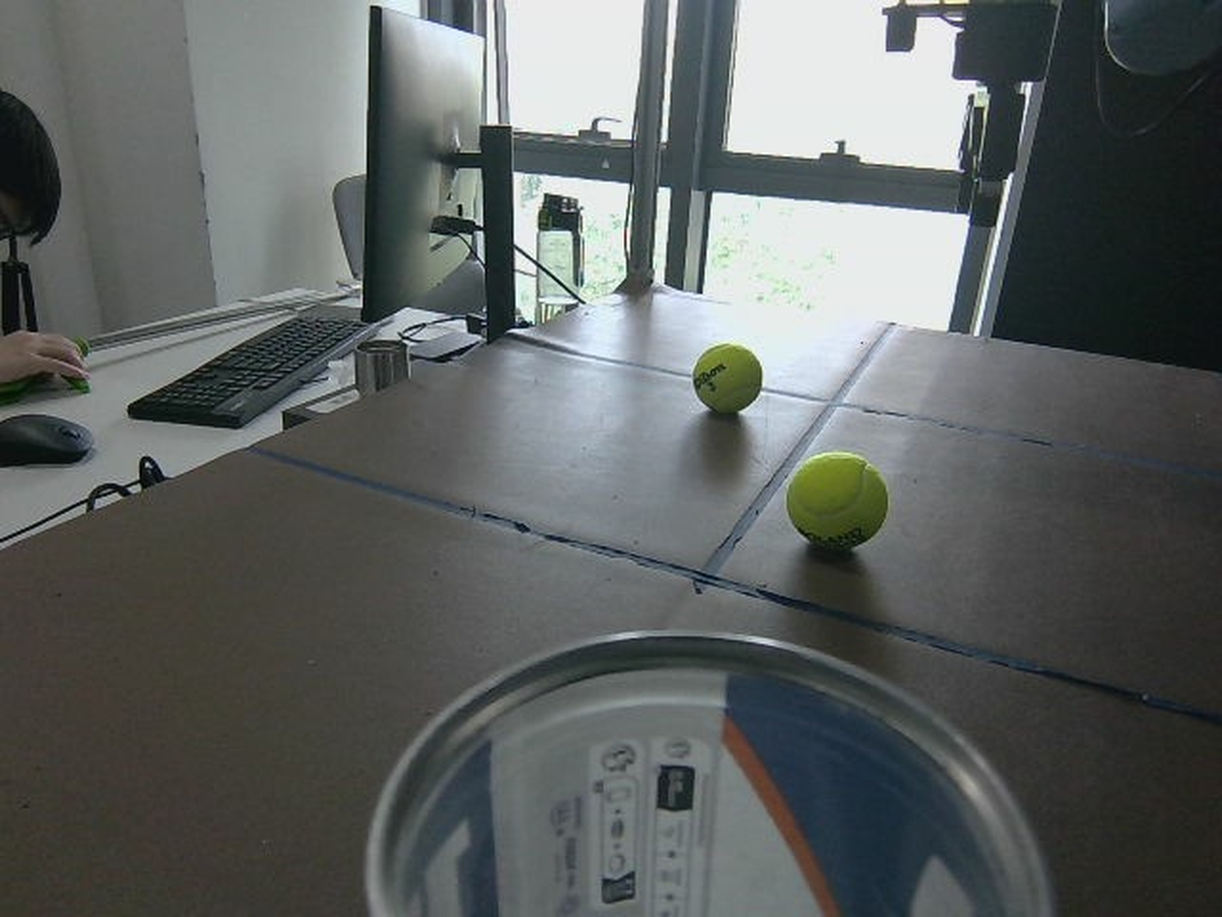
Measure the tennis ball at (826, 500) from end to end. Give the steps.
True size ≈ 6.6 cm
Opposite edges: (787, 500), (886, 500)
Size in the image = 886 − 787 = 99 px
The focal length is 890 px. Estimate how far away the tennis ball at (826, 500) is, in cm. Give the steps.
Distance from the camera = focal length × true size / size in the image = 890 × 6.6 / 99 = 59.3 cm
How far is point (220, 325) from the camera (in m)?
1.40
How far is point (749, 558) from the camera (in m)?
0.61
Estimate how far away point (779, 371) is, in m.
1.01
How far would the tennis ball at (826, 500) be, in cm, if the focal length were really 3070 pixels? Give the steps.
Distance from the camera = focal length × true size / size in the image = 3070 × 6.6 / 99 = 204.7 cm
